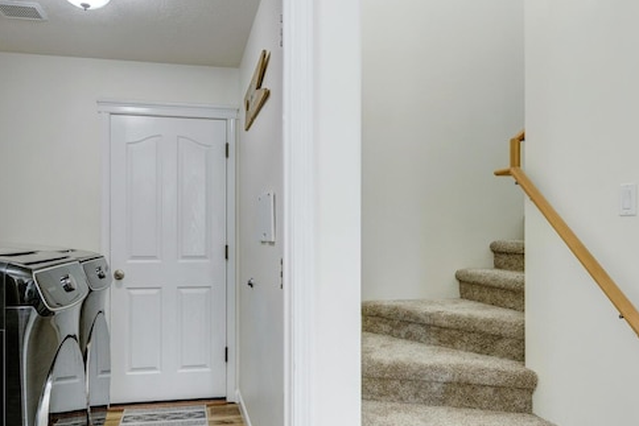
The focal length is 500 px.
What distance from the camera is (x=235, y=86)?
12.2 feet

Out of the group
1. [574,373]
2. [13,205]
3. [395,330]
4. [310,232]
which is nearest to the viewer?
[310,232]

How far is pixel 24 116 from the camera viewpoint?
3329 mm

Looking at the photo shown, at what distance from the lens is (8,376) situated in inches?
51.4

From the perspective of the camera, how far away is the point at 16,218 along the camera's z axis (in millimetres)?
3274

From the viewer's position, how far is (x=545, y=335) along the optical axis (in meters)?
2.12

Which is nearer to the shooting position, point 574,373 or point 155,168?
point 574,373

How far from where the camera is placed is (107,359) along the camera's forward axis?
2700 millimetres

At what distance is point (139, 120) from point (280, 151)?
1.96 m

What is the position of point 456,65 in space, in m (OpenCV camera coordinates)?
(0.86, -0.94, 3.30)

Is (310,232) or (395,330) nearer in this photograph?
(310,232)

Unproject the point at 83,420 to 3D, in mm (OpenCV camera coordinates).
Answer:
(-971, 853, 1989)

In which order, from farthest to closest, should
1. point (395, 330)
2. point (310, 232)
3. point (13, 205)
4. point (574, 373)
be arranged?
point (13, 205), point (395, 330), point (574, 373), point (310, 232)

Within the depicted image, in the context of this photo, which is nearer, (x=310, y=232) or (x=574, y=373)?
(x=310, y=232)

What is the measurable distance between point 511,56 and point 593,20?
1513 mm

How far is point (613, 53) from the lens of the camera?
1.83m

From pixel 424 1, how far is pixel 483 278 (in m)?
1.77

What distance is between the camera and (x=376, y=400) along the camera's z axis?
2241mm

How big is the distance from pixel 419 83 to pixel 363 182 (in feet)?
2.41

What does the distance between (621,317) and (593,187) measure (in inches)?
19.3

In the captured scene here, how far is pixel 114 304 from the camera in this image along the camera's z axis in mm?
3424

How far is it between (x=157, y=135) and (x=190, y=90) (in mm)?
407

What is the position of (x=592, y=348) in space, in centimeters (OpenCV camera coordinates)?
(99, 50, 188)
